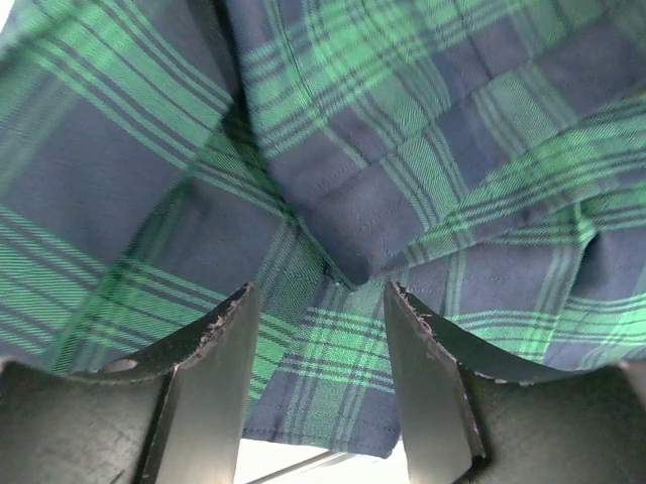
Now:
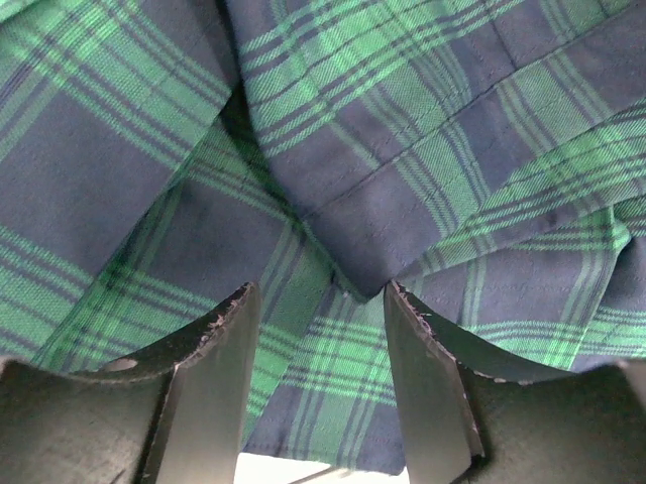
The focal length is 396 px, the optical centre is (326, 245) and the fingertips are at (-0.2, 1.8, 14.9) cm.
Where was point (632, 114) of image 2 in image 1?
[596, 120]
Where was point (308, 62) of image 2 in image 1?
[302, 71]
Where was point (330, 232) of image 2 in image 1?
[323, 226]
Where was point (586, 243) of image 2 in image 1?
[556, 237]
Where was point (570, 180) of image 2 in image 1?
[541, 180]
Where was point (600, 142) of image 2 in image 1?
[567, 145]
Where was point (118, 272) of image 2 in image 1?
[127, 263]
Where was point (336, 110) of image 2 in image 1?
[328, 115]
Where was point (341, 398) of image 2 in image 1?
[334, 384]
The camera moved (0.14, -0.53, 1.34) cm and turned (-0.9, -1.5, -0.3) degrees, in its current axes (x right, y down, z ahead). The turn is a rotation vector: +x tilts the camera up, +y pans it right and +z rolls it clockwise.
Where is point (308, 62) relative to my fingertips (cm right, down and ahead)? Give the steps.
In image 1: (302, 71)
Lens distortion: small
Without the rotation = (302, 71) rotated by (0.9, 1.5, 0.3) degrees = (313, 64)
Shift in x = 313 − 308 = 5 px, too small to triangulate
Depth ≈ 13.7 cm
Right of the camera = (x − centre x) × depth ÷ focal length = (308 − 326) × 13.7 ÷ 396 = -0.6 cm
Down from the camera = (y − centre y) × depth ÷ focal length = (62 − 245) × 13.7 ÷ 396 = -6.3 cm
From the fingertips = (right, down, depth) − fingertips = (-0.6, -6.3, 13.7) − (-0.2, 1.8, 14.9) = (-0.4, -8.1, -1.2) cm
If I closed now, would that point be between the fingertips? no
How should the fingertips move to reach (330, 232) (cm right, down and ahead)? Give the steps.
In image 1: (323, 226)
Lens distortion: small
Without the rotation = (323, 226) rotated by (0.9, 1.5, 0.3) degrees = (333, 220)
Shift in y = 220 − 232 = -12 px
Pixels from centre = 220 − 245 = -25 px
Depth = (focal length × move down − pixels from centre × move ahead) ÷ shift = (396 × (-0.53) − (-25) × 1.34) ÷ (-12) = (-209.88 − (-33.5)) ÷ (-12) = -176.38 ÷ (-12) = 14.7 cm
Right of the camera = (x − centre x) × depth ÷ focal length = (330 − 326) × 14.7 ÷ 396 = 0.1 cm
Down from the camera = (y − centre y) × depth ÷ focal length = (232 − 245) × 14.7 ÷ 396 = -0.5 cm
From the fingertips = (right, down, depth) − fingertips = (0.1, -0.5, 14.7) − (-0.2, 1.8, 14.9) = (0.3, -2.3, -0.2) cm
If I closed now, would that point be between the fingertips? no
